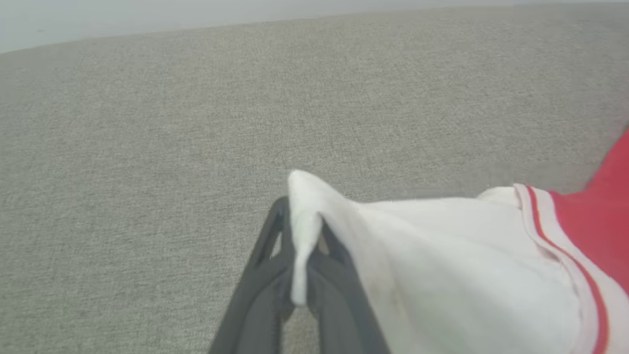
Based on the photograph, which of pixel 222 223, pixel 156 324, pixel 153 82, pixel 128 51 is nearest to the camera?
pixel 156 324

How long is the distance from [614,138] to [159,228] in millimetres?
305

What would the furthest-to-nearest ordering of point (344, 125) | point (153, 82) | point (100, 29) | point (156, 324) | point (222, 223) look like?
point (100, 29), point (153, 82), point (344, 125), point (222, 223), point (156, 324)

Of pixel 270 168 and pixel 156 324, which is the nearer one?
pixel 156 324

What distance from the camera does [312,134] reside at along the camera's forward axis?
0.26 meters

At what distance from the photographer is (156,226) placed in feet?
0.69

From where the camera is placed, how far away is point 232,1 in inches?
22.55

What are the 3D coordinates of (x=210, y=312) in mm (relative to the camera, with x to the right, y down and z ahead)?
(-51, 66, 180)

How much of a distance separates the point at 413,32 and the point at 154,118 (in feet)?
0.84

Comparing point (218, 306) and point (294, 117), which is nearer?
point (218, 306)

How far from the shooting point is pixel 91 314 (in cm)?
18.0

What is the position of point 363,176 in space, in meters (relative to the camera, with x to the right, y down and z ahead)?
(0.031, -0.001, 0.232)

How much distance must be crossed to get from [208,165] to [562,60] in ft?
1.03

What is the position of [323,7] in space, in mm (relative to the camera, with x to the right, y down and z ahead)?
(16, -273, 589)

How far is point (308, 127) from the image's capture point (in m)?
0.27

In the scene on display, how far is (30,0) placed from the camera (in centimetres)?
54.1

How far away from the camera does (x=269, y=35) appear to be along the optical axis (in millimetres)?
377

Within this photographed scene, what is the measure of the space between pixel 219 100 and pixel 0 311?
19.0cm

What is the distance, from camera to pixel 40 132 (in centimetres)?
27.6

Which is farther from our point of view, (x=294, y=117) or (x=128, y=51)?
(x=128, y=51)

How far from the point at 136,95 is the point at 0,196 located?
0.12m

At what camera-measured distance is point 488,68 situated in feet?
1.03
